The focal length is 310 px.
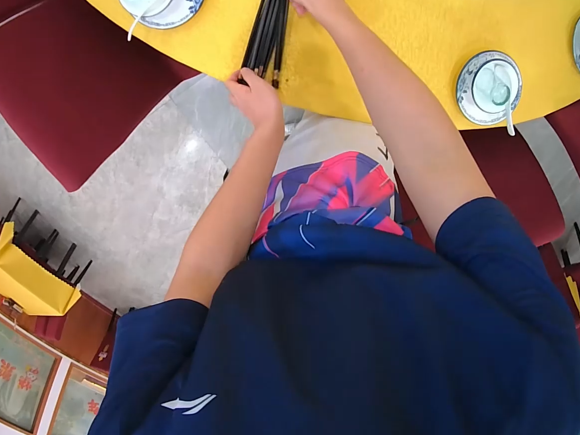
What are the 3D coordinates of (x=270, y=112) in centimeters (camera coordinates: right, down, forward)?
(-2.9, -16.2, 45.2)

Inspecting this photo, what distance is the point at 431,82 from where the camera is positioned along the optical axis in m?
0.50

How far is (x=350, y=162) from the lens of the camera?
1.534 feet

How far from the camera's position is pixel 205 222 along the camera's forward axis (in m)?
0.39

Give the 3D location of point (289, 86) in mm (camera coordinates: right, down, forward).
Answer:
(3, -244, 536)

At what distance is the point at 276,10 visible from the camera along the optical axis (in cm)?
41.4

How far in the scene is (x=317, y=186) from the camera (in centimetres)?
46.9

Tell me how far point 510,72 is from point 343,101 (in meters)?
0.34

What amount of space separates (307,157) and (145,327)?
0.38 m

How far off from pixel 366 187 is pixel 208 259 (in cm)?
25.0

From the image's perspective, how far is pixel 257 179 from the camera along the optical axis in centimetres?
43.1

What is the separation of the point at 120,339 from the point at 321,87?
1.715ft

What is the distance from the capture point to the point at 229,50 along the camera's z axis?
0.49 meters

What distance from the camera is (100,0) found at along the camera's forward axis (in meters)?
0.40

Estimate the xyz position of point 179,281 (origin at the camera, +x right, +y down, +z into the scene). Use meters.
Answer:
(-0.134, 0.080, 0.352)

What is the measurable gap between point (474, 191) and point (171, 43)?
545 mm

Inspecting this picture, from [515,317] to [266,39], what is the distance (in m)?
0.51

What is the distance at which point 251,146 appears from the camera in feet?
1.44

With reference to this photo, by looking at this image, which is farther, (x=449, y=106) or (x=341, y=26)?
(x=449, y=106)
